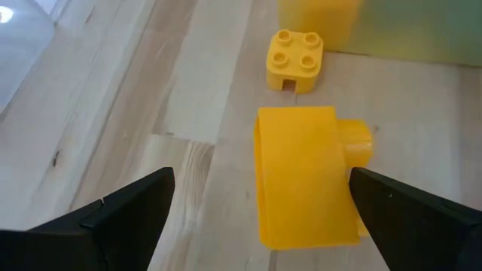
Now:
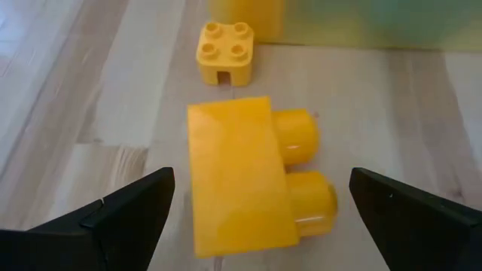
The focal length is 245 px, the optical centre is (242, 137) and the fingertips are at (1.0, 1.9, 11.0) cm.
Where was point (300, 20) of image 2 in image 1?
[372, 32]
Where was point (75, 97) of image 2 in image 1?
[150, 90]
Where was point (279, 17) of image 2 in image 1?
[350, 28]
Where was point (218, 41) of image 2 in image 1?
[289, 50]
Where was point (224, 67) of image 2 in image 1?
[291, 76]
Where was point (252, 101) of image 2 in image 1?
[318, 109]
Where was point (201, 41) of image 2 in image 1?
[272, 49]
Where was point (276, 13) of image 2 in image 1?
[349, 25]
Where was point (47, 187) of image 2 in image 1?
[127, 171]
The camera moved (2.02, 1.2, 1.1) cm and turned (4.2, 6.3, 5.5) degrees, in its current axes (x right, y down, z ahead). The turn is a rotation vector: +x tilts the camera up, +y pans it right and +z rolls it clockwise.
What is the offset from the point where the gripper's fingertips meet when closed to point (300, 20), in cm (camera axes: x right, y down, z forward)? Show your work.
In image 1: (372, 32)
Lens distortion: small
With the camera's turn undone = (372, 32) rotated by (-4.2, -6.3, -5.5) degrees = (327, 47)
Disparity in x = 327 − 300 = 27 px
Pixels from centre = 327 − 242 = 85 px
Depth = (focal length × move right − pixels from centre × move ahead) / disparity = (245 × 2.02 − 85 × 1.1) / 27 = (494.9 − 93.5) / 27 = 401.4 / 27 = 14.9 cm
Right of the camera = (x − centre x) × depth / focal length = (300 − 242) × 14.9 / 245 = 3.5 cm
Down from the camera = (y − centre y) × depth / focal length = (20 − 137) × 14.9 / 245 = -7.1 cm
From the fingertips = (right, down, depth) − fingertips = (3.5, -7.1, 14.9) − (1.0, 1.9, 11.0) = (2.5, -9.0, 3.9) cm
Is that point where the fingertips would close? no
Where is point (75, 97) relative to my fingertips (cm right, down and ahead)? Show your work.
In image 1: (150, 90)
Lens distortion: small
With the camera's turn undone = (150, 90) rotated by (-4.2, -6.3, -5.5) degrees = (116, 117)
Disparity in x = 116 − 75 = 41 px
Pixels from centre = 116 − 242 = -126 px
Depth = (focal length × move right − pixels from centre × move ahead) / disparity = (245 × 2.02 − (-126) × 1.1) / 41 = (494.9 − (-138.6)) / 41 = 633.5 / 41 = 15.5 cm
Right of the camera ≈ -10.7 cm
Down from the camera ≈ -2.6 cm
From the fingertips = (right, down, depth) − fingertips = (-10.7, -2.6, 15.5) − (1.0, 1.9, 11.0) = (-11.7, -4.5, 4.5) cm
Is that point where the fingertips would close? no
